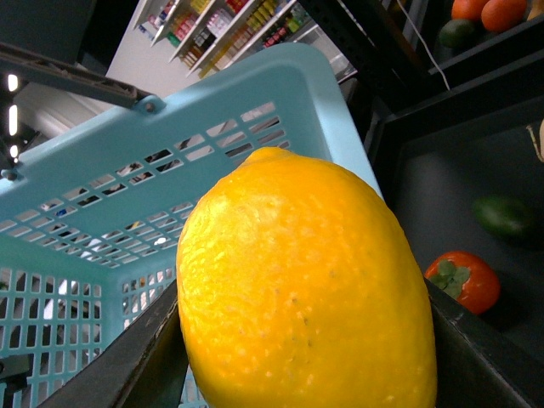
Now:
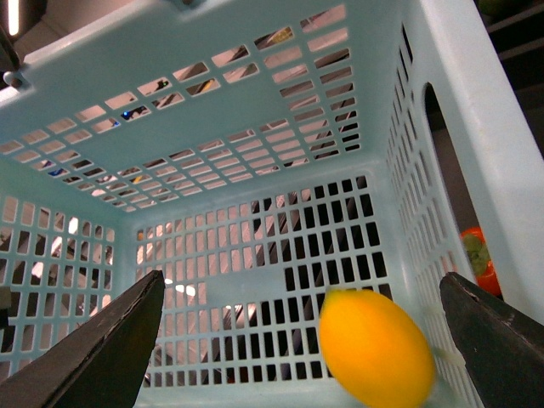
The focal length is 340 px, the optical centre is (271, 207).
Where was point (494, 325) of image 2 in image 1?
on the gripper
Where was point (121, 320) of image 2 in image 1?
on the gripper
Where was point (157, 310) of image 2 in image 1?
on the gripper
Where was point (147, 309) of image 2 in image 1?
on the gripper
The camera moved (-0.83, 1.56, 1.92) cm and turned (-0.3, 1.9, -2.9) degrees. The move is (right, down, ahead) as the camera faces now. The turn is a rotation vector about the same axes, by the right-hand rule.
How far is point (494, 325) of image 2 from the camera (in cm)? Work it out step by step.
Same point in image 1: it moves with the camera, so can't triangulate
Depth ≈ 7.8 cm
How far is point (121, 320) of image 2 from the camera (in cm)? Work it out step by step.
Same point in image 1: it moves with the camera, so can't triangulate
Depth ≈ 7.6 cm
